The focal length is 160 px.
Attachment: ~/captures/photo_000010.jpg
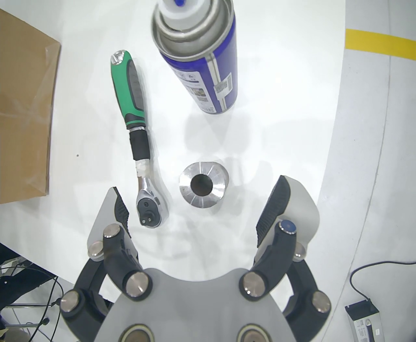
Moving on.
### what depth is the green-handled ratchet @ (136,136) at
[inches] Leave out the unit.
6.8

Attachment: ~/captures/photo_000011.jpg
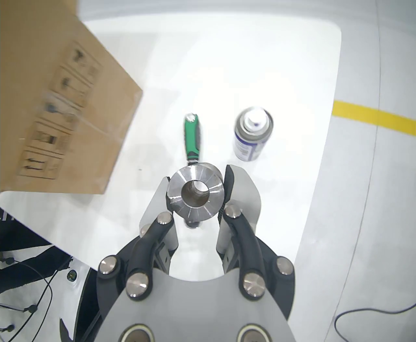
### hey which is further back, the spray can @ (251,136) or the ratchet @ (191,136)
ratchet

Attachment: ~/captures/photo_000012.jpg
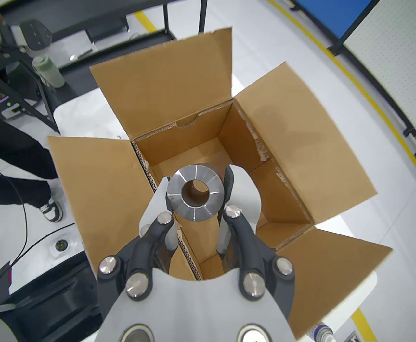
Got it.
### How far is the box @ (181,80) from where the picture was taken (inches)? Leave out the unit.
10.5

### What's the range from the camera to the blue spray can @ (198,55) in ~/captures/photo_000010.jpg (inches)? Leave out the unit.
2.9

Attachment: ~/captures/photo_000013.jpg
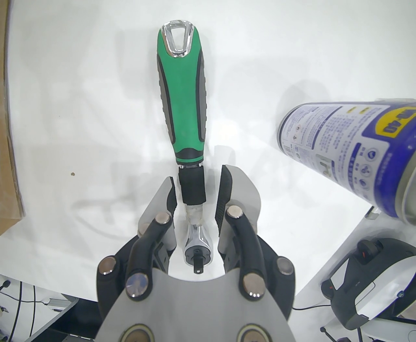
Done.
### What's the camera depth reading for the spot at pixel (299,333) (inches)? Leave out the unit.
54.9

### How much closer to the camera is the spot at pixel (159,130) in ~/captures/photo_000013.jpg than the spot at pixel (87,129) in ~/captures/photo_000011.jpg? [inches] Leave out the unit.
4.7

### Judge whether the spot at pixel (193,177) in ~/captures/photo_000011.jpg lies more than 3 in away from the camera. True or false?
True.

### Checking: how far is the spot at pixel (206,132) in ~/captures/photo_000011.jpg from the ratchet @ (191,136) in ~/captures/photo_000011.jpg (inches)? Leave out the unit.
1.4

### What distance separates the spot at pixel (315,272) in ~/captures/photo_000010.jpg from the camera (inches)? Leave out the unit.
26.8

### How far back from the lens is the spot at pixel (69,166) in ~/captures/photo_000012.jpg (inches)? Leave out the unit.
7.7

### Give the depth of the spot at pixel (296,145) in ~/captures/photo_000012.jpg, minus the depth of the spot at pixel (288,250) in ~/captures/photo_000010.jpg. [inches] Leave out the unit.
8.9

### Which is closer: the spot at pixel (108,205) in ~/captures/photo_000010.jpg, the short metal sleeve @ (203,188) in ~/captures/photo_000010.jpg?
spot at pixel (108,205) in ~/captures/photo_000010.jpg

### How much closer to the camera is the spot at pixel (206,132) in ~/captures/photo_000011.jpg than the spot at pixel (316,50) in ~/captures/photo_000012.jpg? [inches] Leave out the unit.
52.9

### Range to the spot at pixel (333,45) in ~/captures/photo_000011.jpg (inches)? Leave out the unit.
10.3

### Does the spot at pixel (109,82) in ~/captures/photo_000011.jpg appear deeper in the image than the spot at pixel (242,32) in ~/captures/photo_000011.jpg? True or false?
False.

